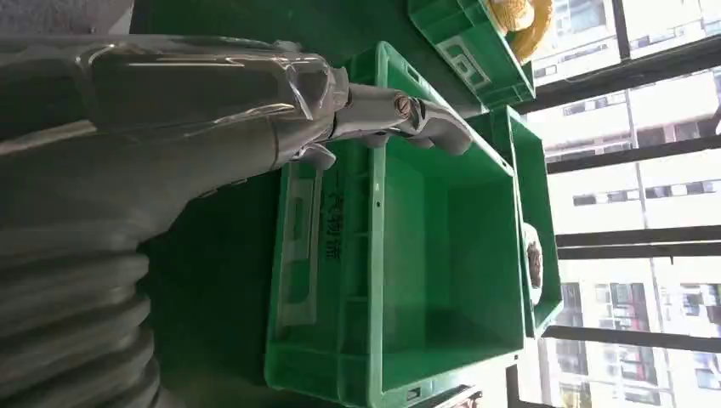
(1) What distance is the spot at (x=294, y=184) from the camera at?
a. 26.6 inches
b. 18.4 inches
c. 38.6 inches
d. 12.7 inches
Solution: d.
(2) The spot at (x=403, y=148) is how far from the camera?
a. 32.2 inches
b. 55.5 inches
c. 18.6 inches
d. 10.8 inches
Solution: c.
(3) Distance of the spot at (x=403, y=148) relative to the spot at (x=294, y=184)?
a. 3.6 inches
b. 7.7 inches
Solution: b.
